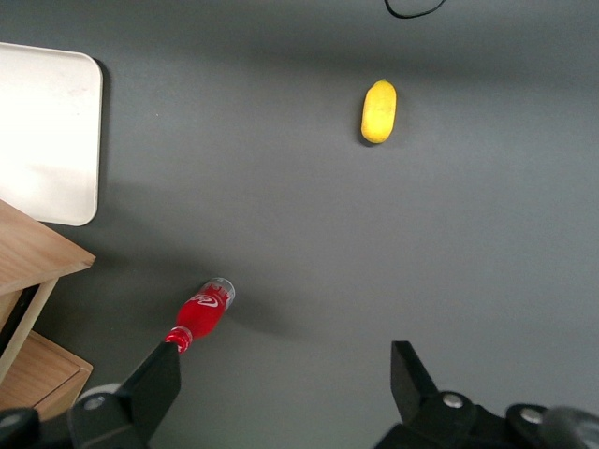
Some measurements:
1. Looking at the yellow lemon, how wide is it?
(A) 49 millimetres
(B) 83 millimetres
(A)
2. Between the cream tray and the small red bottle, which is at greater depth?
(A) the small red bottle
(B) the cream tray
(B)
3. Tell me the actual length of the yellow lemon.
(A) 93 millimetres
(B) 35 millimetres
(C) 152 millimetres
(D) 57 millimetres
(A)
